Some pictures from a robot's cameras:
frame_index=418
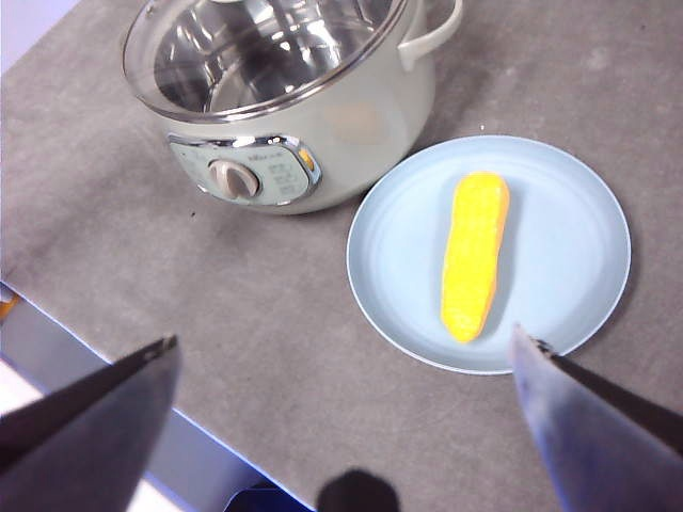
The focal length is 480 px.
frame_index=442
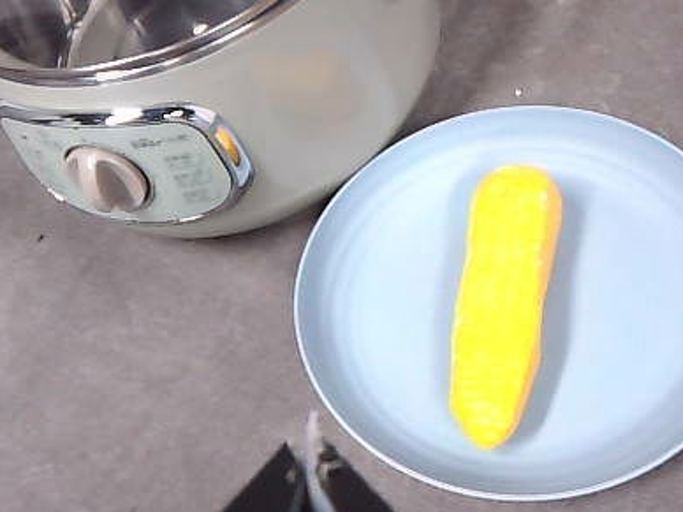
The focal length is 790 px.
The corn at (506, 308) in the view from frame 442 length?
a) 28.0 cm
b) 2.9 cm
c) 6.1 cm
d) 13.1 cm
d)
